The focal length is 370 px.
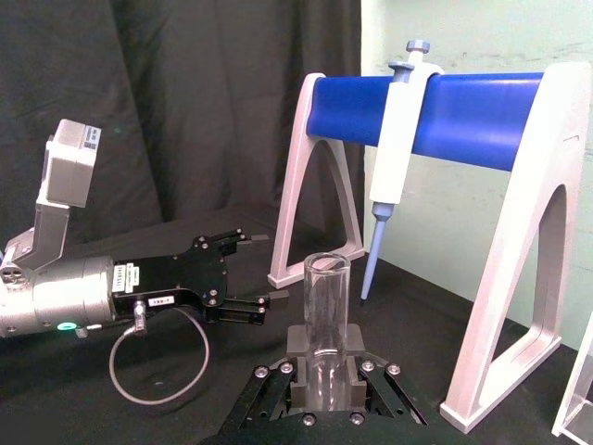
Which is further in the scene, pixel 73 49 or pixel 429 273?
pixel 429 273

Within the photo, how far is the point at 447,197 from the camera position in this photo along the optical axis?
2.631 feet

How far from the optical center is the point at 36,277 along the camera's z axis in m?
0.28

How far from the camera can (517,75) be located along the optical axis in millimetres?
259

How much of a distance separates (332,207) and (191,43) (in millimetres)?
507

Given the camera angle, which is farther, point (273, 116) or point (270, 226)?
point (273, 116)

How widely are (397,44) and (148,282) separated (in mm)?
705

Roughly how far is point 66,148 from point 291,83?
0.63 meters

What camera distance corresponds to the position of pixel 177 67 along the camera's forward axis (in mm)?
664

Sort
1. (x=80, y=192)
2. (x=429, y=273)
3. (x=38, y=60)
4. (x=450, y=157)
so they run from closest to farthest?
(x=80, y=192), (x=450, y=157), (x=38, y=60), (x=429, y=273)

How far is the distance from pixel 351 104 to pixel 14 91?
20.14 inches

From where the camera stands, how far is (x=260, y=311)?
336 mm

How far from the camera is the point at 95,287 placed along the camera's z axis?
0.962ft

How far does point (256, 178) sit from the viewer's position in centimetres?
82.3

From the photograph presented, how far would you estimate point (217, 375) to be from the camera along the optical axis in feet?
1.22

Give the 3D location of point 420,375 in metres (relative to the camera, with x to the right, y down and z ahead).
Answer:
(0.127, 0.157, 0.372)

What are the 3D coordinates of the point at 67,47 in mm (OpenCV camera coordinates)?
(-351, -269, 554)
